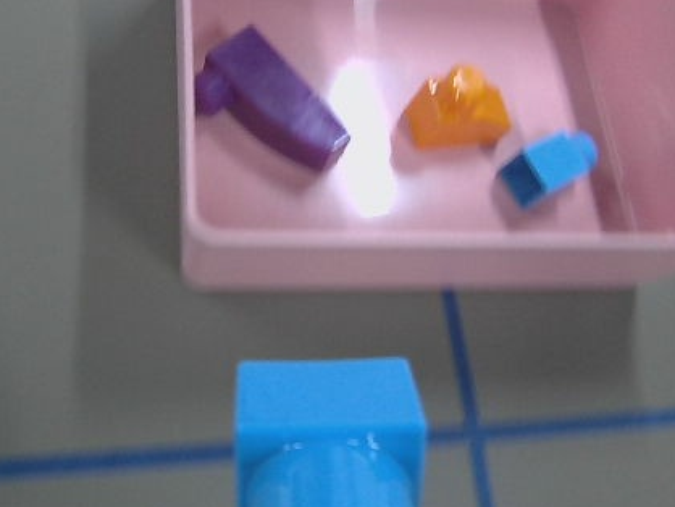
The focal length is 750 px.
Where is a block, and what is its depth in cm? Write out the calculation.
Pixel: (246, 79)
Endpoints: (208, 52), (325, 169)
Size in pixels = sqrt((325 - 208)**2 + (169 - 52)**2) = 165 px
True size ~ 9.8 cm
Distance = focal length * true size / size in pixels = 750 * 9.8 / 165 = 44.5 cm
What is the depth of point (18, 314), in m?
0.402
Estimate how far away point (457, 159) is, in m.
0.493
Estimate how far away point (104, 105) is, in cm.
45.9
